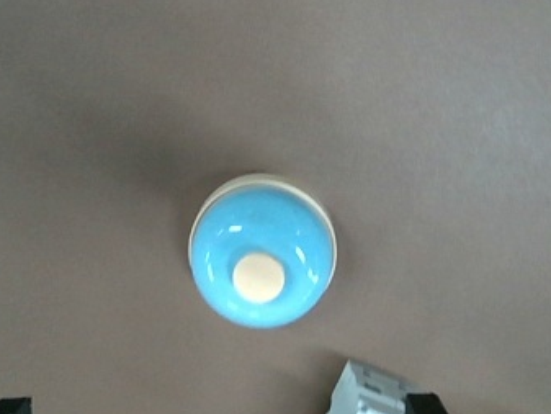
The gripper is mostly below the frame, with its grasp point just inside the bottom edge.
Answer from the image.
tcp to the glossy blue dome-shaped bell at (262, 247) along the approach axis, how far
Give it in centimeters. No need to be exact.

8

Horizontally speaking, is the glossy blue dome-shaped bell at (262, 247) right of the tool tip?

yes

